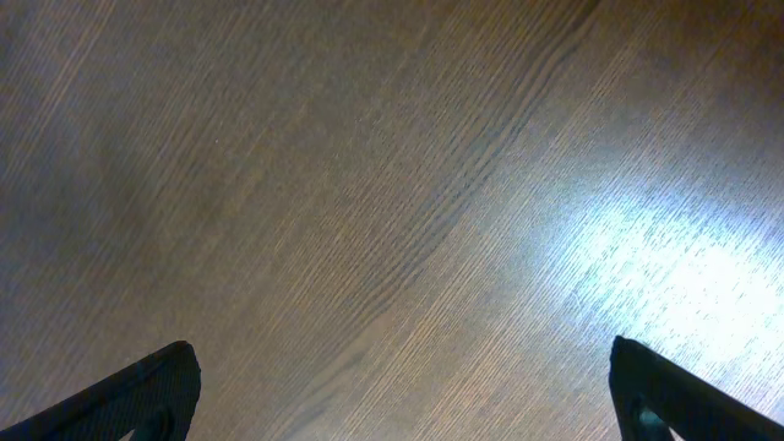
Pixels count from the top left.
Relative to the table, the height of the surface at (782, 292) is 0.0 centimetres.
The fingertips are 19.2 centimetres off the table.
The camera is 28.3 centimetres above the table.
